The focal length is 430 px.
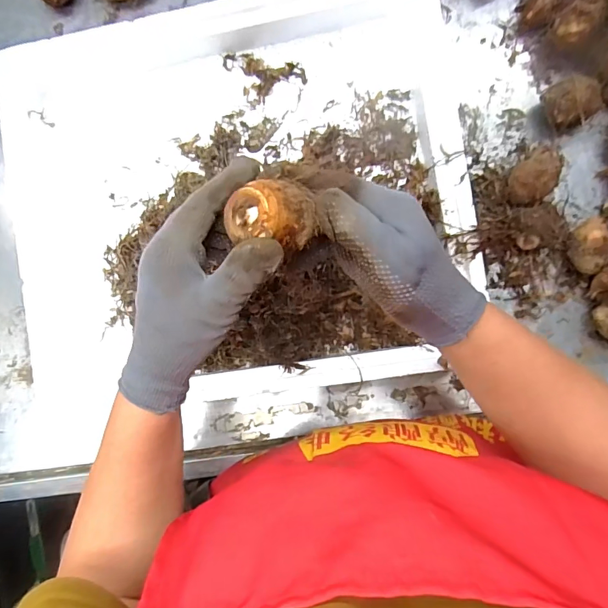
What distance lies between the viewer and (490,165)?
0.474 m

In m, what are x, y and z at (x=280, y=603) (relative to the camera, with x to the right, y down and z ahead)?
(-0.010, 0.121, 0.166)

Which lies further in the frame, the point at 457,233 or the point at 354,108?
the point at 354,108

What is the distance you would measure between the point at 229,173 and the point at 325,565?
218 mm

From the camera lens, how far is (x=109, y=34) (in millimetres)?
424

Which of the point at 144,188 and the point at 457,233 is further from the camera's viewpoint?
the point at 144,188

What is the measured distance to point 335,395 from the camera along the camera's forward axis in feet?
1.484

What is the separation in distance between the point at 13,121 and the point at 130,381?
34.0 cm

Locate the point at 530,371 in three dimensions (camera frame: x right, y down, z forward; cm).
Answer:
(14.2, 4.3, 28.1)

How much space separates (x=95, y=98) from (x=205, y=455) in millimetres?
400

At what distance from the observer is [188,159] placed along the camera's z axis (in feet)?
1.477

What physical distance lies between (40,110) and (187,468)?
40.8 centimetres

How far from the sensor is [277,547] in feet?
0.640

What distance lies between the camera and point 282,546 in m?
0.195

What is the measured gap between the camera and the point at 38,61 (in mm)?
424

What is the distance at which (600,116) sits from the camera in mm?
483

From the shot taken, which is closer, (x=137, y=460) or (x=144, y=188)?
(x=137, y=460)

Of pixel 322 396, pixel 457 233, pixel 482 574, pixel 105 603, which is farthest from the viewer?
pixel 322 396

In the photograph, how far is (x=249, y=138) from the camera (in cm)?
45.2

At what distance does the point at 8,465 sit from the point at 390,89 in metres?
0.581

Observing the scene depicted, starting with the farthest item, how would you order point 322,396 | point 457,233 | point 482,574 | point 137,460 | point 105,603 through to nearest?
point 322,396, point 457,233, point 137,460, point 105,603, point 482,574

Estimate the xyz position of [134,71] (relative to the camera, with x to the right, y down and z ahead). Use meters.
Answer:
(-0.178, -0.243, 0.446)

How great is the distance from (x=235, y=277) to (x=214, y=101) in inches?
11.32
